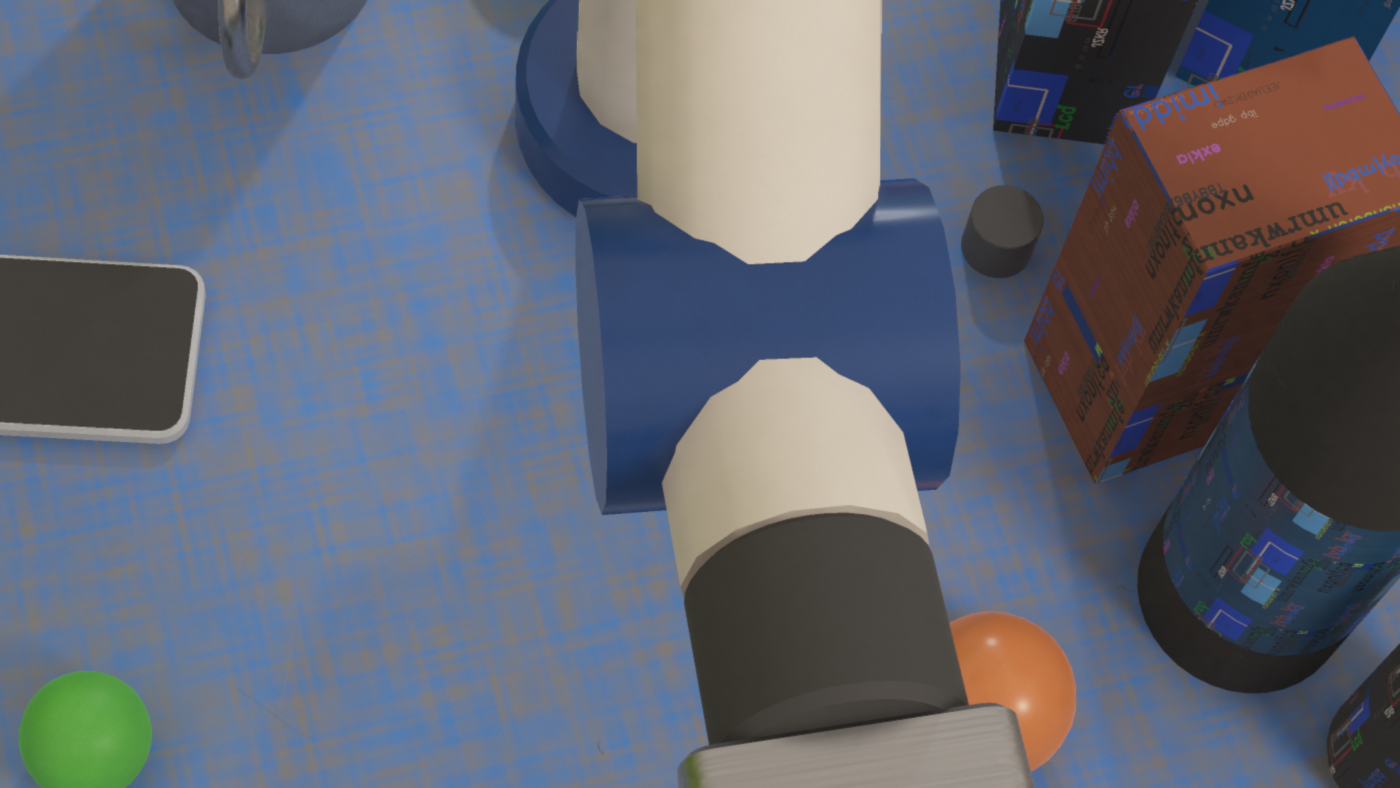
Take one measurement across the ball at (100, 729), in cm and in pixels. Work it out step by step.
Physical span ≈ 4.2 cm
Edges: (19, 729), (151, 729)
Span in the image = 151 - 19 = 132 px
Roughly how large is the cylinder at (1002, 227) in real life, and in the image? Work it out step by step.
Physical span ≈ 3.5 cm
Edges: (985, 275), (1018, 188)
Span in the image = √((1018 - 985)² + (275 - 188)²) = 93 px
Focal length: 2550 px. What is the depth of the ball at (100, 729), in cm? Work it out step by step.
Depth = focal length · physical span / span in the image = 2550 · 4.2 / 132 = 81.1 cm
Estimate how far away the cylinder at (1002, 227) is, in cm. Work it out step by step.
Depth = focal length · physical span / span in the image = 2550 · 3.5 / 93 = 96.0 cm
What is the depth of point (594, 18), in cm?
89.3
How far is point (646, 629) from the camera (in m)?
0.896
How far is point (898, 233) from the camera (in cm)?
64.5
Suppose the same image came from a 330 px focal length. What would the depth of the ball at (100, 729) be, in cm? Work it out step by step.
Depth = focal length · physical span / span in the image = 330 · 4.2 / 132 = 10.5 cm
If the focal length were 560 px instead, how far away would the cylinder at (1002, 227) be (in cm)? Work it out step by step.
Depth = focal length · physical span / span in the image = 560 · 3.5 / 93 = 21.1 cm
